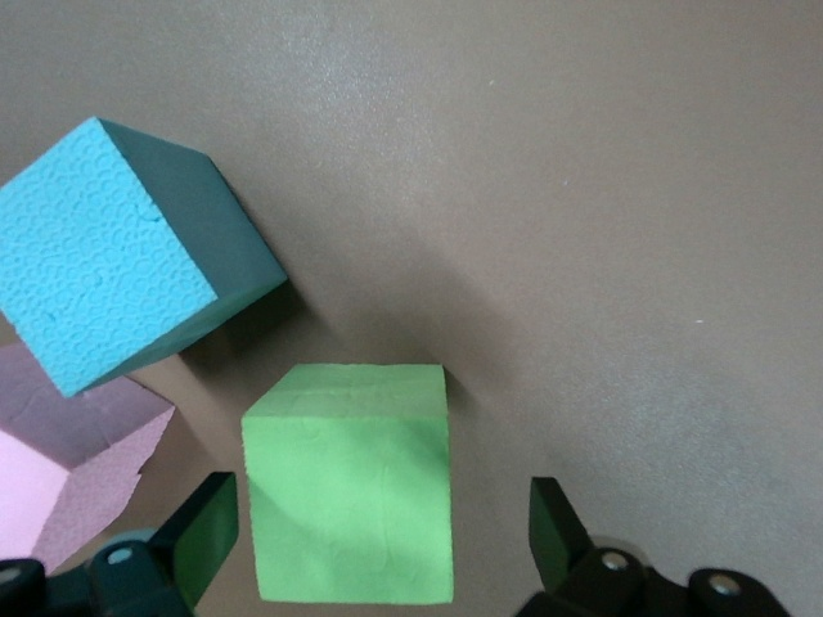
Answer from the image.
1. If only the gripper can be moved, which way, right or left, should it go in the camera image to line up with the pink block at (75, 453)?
left
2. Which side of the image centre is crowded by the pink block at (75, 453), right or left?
left
